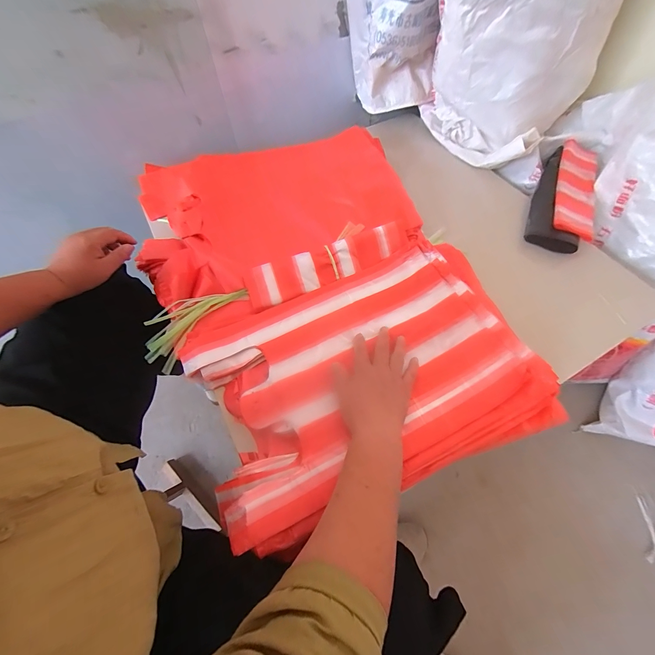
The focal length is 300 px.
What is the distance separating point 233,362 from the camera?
48.6 centimetres

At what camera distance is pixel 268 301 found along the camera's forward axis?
530mm

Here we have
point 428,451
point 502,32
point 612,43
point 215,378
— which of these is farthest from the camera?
point 612,43

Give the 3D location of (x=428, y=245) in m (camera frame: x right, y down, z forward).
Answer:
(0.177, -0.143, 0.532)

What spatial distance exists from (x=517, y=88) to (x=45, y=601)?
1010 millimetres

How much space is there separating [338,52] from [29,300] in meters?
0.86

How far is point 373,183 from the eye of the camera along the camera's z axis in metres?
0.63

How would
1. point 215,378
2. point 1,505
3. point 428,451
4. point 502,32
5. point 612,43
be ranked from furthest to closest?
point 612,43 → point 502,32 → point 215,378 → point 428,451 → point 1,505

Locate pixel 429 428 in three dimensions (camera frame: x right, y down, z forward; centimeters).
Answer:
(14.1, 14.1, 42.1)

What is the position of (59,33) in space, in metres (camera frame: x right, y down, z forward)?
(-0.459, -0.505, 0.520)

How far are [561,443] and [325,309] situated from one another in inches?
31.75

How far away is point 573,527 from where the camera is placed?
729 mm

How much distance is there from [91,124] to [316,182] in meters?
0.49

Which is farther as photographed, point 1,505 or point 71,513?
point 71,513

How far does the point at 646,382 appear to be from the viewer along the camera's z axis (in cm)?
72.0

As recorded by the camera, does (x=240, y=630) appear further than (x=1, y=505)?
Yes

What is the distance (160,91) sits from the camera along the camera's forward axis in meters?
0.65

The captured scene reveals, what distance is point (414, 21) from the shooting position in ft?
2.10

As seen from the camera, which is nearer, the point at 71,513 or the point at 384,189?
the point at 71,513

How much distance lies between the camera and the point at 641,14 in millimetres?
666

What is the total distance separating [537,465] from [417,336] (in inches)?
25.30

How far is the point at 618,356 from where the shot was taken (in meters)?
0.75

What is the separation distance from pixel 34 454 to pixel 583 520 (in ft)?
3.50
